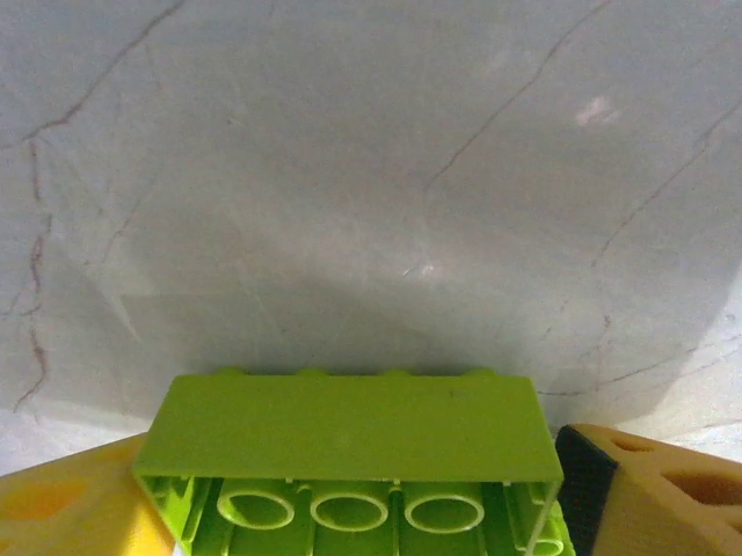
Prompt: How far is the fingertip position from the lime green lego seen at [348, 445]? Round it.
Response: 1 inch.

